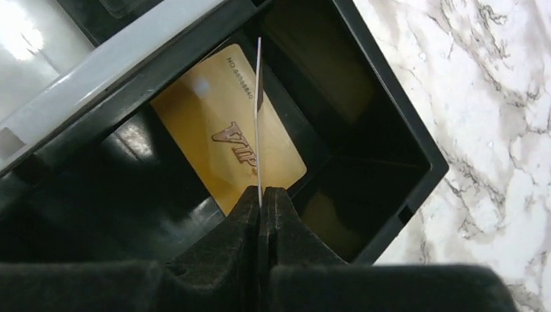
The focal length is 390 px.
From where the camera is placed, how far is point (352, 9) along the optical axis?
15.2 cm

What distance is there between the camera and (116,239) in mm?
193

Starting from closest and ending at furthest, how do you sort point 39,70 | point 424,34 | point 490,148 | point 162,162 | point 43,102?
point 43,102 < point 39,70 < point 162,162 < point 424,34 < point 490,148

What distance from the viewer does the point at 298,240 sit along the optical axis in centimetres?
9.1

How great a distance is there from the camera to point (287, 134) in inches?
8.97

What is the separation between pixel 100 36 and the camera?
0.169 metres

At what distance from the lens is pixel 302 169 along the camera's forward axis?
0.767ft

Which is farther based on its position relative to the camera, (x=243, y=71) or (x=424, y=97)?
(x=424, y=97)

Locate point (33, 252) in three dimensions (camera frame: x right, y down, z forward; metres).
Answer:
(-0.108, 0.043, 0.177)

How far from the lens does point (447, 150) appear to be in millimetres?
295

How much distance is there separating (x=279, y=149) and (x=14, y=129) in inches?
5.48

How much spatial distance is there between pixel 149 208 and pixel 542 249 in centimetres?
35.7

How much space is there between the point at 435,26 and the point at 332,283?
292 mm

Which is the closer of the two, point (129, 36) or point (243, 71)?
point (129, 36)

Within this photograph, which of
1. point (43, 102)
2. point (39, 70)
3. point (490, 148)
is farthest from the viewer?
point (490, 148)

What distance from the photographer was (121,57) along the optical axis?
0.385 feet

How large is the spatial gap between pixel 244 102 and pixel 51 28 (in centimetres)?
9.6

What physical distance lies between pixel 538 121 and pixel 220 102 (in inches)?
11.85

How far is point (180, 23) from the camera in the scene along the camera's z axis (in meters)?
0.125

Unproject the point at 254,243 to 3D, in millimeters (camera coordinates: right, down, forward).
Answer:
(-5, 21, 93)

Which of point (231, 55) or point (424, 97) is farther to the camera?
point (424, 97)

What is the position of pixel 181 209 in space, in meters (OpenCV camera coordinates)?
(-0.049, 0.027, 0.206)

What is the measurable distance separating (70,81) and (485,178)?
12.23 inches
